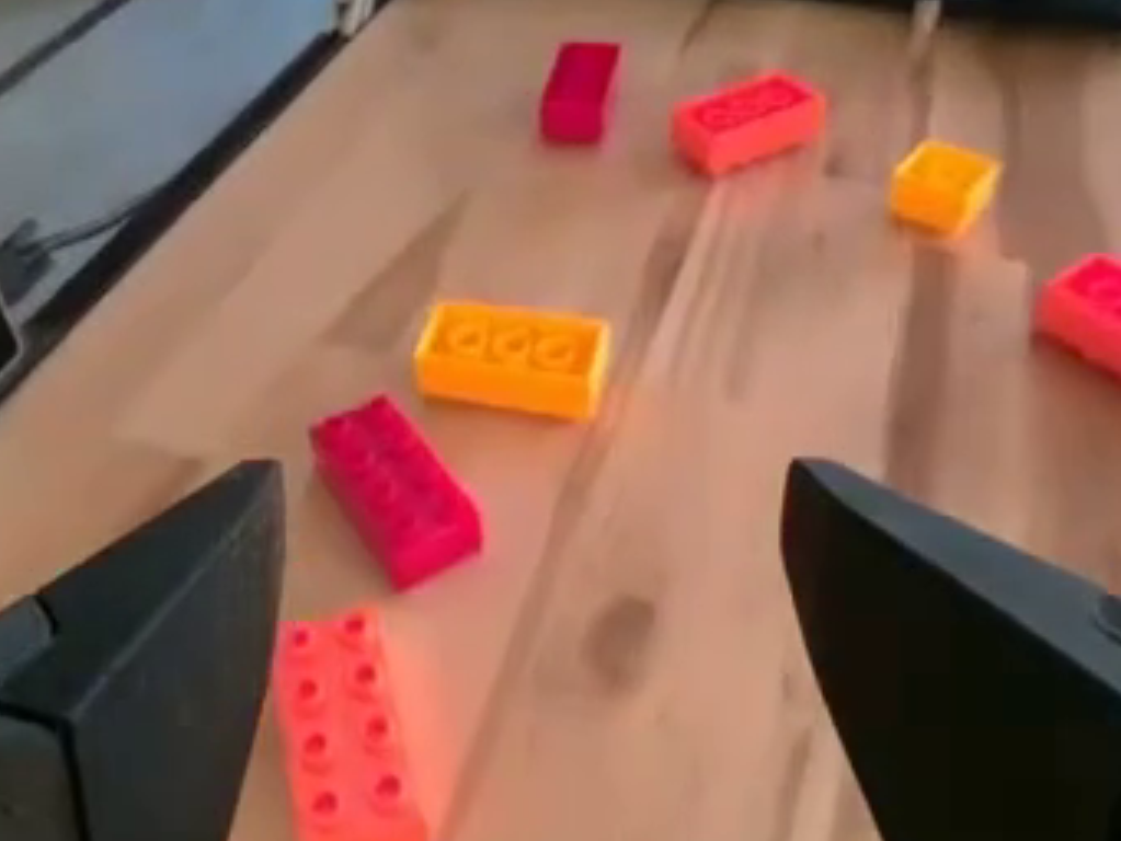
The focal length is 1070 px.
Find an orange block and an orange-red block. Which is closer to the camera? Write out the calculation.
Orange block: pixel (363, 832), depth ≈ 26.1 cm
Orange-red block: pixel (757, 119), depth ≈ 48.3 cm
Compare the depths: 26.1 < 48.3
Answer: orange block
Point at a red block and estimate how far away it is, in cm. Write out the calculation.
Position in the image: (399, 494)
Opposite edges: (349, 519), (439, 459)
Size in the image = √((439 - 349)² + (519 - 459)²) = 108 px
Actual size ≈ 3.4 cm
Depth = focal length × actual size / size in the image = 1070 × 3.4 / 108 = 33.7 cm
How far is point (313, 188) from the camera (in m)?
0.51
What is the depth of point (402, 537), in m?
0.33
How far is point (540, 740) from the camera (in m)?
0.29
